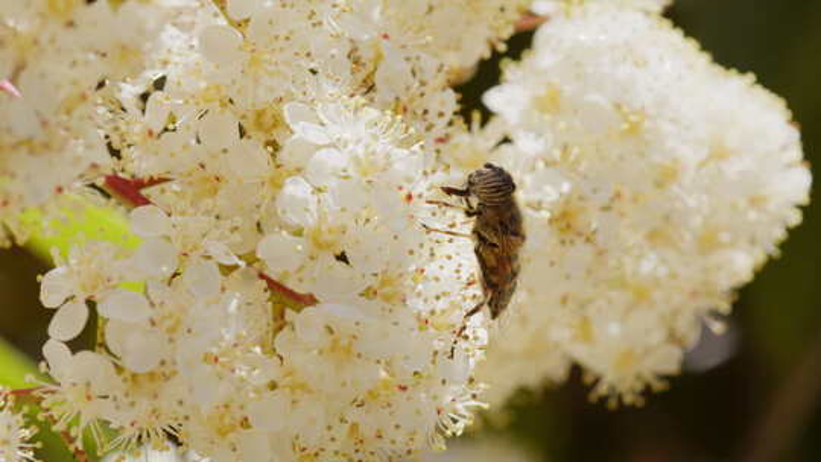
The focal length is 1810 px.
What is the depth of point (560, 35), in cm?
13.9
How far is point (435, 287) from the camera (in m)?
0.116
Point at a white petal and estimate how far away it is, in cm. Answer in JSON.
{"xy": [125, 306], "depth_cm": 10.9}
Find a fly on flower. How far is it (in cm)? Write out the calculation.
Pixel: (491, 234)
Edge pixels: (485, 164), (497, 316)
Size in pixels = sqrt((497 - 485)**2 + (316 - 164)**2) = 152 px
True size ~ 1.0 cm
Distance = focal length * true size / size in pixels = 1810 * 1.0 / 152 = 11.9 cm
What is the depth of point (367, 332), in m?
0.112
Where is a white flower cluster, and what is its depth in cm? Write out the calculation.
Pixel: (633, 196)
Edge pixels: (596, 394), (669, 26)
Size in pixels = sqrt((669 - 596)**2 + (394 - 26)**2) = 375 px
True size ~ 2.9 cm
Distance = focal length * true size / size in pixels = 1810 * 2.9 / 375 = 14.0 cm
